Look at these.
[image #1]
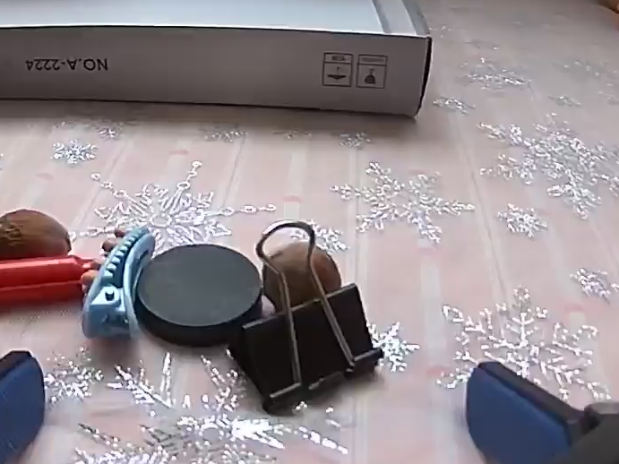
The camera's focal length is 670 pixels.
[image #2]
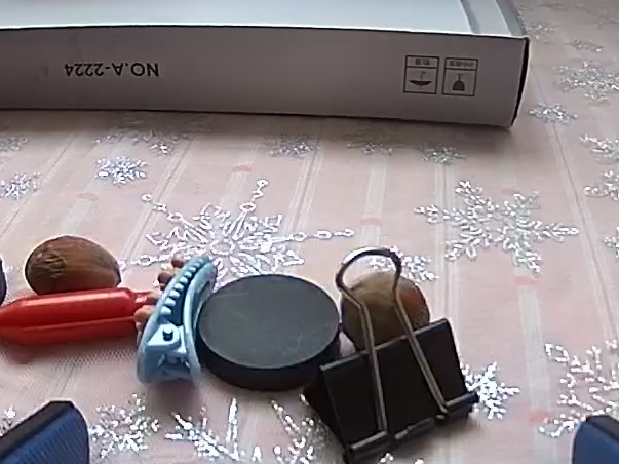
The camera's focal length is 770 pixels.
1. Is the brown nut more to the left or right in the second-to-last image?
left
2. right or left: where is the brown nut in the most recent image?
left
